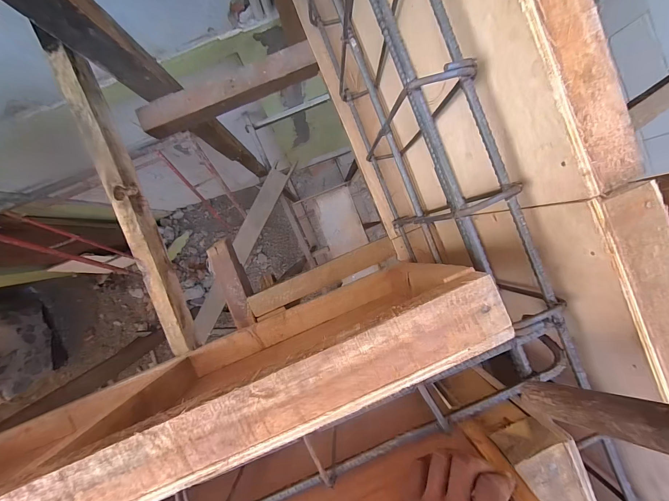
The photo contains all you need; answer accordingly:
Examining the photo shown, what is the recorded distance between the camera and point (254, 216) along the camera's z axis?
5.307 feet

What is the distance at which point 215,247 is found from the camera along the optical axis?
671mm

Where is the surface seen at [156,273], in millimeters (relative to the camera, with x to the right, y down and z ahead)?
(-370, 49, 605)

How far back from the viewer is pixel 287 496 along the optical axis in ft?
1.117

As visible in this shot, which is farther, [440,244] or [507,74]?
[440,244]

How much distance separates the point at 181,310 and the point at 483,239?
2.057 ft

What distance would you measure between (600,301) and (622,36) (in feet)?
6.750

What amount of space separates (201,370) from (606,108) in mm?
765

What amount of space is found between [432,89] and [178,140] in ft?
5.190

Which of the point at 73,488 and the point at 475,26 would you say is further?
the point at 475,26

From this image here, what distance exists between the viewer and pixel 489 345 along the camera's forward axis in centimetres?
27.7

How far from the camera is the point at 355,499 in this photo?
0.317m

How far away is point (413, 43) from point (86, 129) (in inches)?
24.64

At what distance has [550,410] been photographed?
0.253 meters

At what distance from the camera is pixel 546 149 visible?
0.299 meters

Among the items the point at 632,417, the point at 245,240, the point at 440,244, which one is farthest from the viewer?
the point at 245,240

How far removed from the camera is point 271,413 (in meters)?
0.277

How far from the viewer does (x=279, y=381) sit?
0.276 m

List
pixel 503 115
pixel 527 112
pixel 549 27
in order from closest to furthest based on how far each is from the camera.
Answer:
pixel 549 27
pixel 527 112
pixel 503 115

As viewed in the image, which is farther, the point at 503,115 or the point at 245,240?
the point at 245,240

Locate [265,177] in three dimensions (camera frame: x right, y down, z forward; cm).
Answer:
(-39.6, -42.1, 167.2)

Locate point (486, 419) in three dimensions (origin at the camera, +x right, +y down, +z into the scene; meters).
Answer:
(0.183, 0.205, 0.353)

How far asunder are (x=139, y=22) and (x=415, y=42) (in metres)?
0.840
